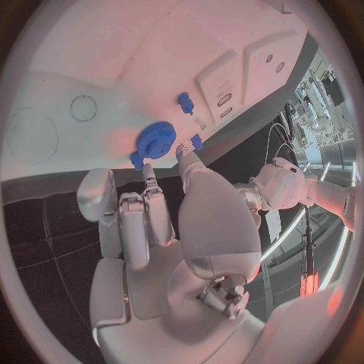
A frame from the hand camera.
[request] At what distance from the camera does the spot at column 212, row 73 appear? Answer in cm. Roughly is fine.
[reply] around 8 cm
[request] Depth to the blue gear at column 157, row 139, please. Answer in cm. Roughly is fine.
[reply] around 13 cm
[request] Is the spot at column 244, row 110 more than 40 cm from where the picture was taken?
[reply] no
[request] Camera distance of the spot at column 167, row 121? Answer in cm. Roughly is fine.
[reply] around 13 cm
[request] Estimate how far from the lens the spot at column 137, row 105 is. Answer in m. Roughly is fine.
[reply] around 0.09 m
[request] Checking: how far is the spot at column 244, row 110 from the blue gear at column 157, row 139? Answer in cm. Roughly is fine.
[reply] around 22 cm
